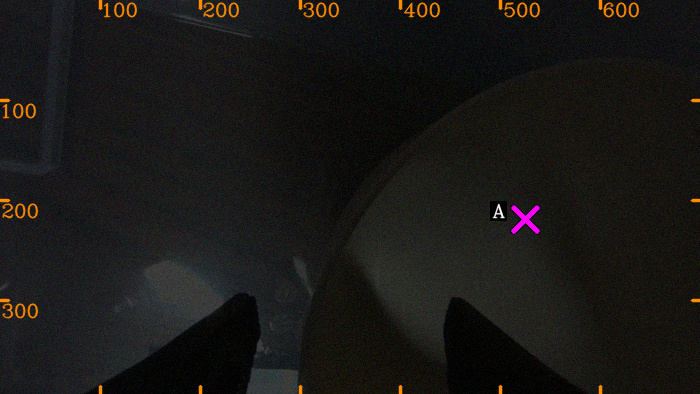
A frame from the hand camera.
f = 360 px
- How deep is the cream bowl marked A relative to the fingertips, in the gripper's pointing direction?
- In the gripper's forward direction, the gap from the tips to the cream bowl marked A measures 0.08 metres.
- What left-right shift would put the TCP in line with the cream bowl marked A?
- The left-right offset of the cream bowl marked A with respect to the end effector is 0.09 metres to the right.
